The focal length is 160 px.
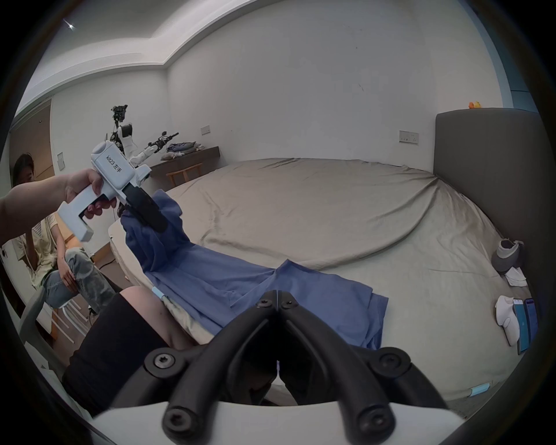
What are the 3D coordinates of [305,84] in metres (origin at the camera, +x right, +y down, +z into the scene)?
(0.232, -1.188, 1.074)

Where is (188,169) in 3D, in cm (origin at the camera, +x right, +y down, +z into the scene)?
(-92.4, -55.5, 149.1)

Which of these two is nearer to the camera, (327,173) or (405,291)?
(405,291)

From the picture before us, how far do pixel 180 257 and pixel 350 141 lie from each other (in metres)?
1.415

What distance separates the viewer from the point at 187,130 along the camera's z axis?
187.5 cm

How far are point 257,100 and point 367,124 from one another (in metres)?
1.042

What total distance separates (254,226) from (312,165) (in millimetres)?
858

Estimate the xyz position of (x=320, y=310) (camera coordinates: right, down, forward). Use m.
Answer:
(0.064, 0.132, 0.221)

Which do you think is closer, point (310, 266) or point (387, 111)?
point (310, 266)

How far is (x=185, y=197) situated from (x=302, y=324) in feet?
3.285

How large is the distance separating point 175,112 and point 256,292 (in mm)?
2774

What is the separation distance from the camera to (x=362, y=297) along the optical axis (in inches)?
8.83

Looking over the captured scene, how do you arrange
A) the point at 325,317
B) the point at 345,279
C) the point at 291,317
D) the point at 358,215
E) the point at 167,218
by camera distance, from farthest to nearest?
1. the point at 358,215
2. the point at 167,218
3. the point at 345,279
4. the point at 325,317
5. the point at 291,317

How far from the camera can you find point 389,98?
837mm

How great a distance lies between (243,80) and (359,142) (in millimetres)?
1301

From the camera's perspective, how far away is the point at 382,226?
1.335ft

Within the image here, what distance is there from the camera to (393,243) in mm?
340

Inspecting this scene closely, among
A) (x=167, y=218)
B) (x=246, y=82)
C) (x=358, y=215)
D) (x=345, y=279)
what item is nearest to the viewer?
(x=345, y=279)

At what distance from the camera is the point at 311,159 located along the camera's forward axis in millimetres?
1354

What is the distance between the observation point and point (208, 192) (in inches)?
34.64

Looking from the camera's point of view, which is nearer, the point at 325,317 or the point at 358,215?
the point at 325,317

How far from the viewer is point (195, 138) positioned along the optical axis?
188.4cm

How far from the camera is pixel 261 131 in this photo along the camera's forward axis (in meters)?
1.483
